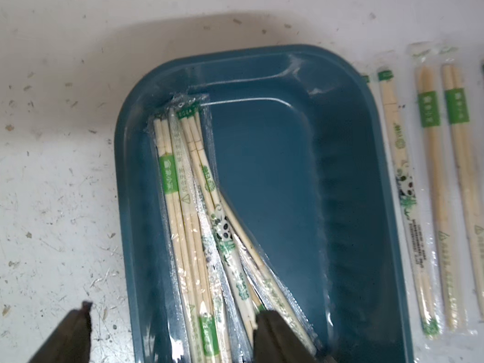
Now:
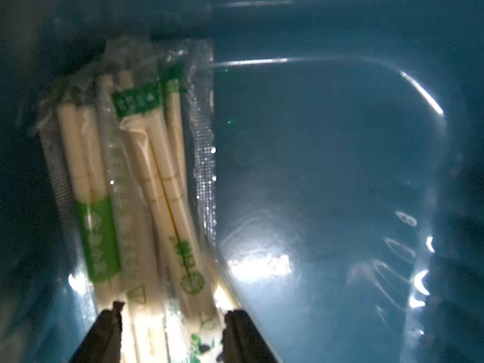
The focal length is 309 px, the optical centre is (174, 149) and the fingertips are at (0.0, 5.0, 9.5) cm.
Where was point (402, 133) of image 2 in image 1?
[291, 126]
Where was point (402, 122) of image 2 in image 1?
[290, 122]
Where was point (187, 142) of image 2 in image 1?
[202, 129]
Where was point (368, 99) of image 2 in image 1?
[274, 114]
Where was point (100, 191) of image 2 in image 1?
[169, 152]
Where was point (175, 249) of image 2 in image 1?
[201, 170]
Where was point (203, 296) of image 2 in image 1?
[214, 193]
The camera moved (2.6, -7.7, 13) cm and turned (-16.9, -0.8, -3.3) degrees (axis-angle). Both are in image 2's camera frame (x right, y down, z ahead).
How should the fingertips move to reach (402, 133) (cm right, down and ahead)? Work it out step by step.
Same point in image 1: (291, 126)
Lens distortion: small
Corrected for the turn = (291, 126) rotated by (16.9, 0.8, 3.3) degrees = (308, 37)
Parallax in y = 37 - 133 = -96 px
Pixels from centre = 37 - 149 = -112 px
Depth = (focal length * move down - pixels from centre * move ahead) / parallax = (309 * (-7.7) - (-112) * 13) / (-96) = (-2379.3 - (-1456)) / (-96) = -923.3 / (-96) = 9.6 cm
Right of the camera = (x - centre x) * depth / focal length = (402 - 174) * 9.6 / 309 = 7.1 cm
Down from the camera = (y - centre y) * depth / focal length = (133 - 149) * 9.6 / 309 = -0.5 cm
Offset = (right, down, depth) - fingertips = (7.1, -0.5, 9.6) - (0.0, 5.0, 9.5) = (7.1, -5.5, 0.1) cm
Between the fingers? no
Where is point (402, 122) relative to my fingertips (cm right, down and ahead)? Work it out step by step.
Same point in image 1: (290, 122)
Lens distortion: small
Corrected for the turn = (290, 122) rotated by (16.9, 0.8, 3.3) degrees = (308, 32)
Parallax in x = 308 - 402 = -94 px
Pixels from centre = 308 - 174 = 134 px
Depth = (focal length * move right - pixels from centre * move ahead) / parallax = (309 * 2.6 - 134 * 13) / (-94) = (803.4 - 1742) / (-94) = -938.6 / (-94) = 10.0 cm
Right of the camera = (x - centre x) * depth / focal length = (402 - 174) * 10.0 / 309 = 7.4 cm
Down from the camera = (y - centre y) * depth / focal length = (122 - 149) * 10.0 / 309 = -0.9 cm
Offset = (right, down, depth) - fingertips = (7.4, -0.9, 10.0) - (0.0, 5.0, 9.5) = (7.4, -5.9, 0.5) cm
Between the fingers? no
